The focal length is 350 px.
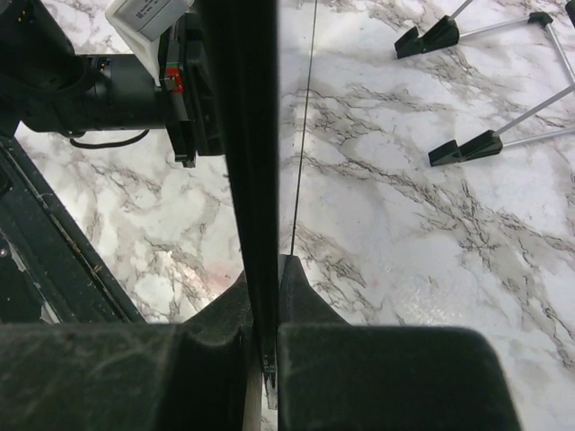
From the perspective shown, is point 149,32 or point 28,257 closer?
point 149,32

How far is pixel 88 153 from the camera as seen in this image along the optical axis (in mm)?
507

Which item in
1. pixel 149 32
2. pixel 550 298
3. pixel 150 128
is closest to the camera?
pixel 149 32

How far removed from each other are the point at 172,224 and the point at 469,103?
38.0 centimetres

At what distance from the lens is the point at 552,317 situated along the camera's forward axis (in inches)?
12.67

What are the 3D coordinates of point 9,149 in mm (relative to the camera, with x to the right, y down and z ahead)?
(-444, -108, 551)

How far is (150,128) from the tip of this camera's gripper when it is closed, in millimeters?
185

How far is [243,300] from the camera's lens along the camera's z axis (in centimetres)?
9.4

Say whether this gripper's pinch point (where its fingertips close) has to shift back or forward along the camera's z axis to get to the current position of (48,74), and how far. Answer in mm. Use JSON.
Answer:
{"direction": "forward", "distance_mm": 67}

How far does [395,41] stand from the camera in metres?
0.444

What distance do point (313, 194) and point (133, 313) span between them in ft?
0.846

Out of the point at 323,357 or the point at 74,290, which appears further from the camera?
the point at 74,290

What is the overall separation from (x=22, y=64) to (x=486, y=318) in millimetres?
410

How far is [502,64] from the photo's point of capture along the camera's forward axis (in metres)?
0.403

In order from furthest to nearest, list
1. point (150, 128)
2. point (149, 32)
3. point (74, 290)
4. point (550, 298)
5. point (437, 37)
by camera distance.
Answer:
1. point (74, 290)
2. point (437, 37)
3. point (550, 298)
4. point (150, 128)
5. point (149, 32)

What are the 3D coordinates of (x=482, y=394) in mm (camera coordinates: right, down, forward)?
(16, 15, 30)

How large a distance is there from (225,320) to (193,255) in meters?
0.356

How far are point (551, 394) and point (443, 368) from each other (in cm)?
37.7

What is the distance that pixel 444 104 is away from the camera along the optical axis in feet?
1.329

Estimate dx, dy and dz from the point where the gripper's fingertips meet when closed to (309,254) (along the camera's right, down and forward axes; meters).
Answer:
(0.028, 0.021, 0.242)

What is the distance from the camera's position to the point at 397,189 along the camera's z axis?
0.389 metres

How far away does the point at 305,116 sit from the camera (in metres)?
0.442

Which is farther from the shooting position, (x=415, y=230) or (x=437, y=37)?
(x=437, y=37)

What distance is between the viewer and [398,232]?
1.234 ft

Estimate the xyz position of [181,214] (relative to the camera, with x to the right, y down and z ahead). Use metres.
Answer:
(-0.136, -0.004, 0.443)

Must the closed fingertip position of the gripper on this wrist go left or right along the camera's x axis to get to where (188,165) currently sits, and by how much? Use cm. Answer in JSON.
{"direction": "left", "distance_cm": 8.0}

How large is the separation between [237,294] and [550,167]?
39.2cm
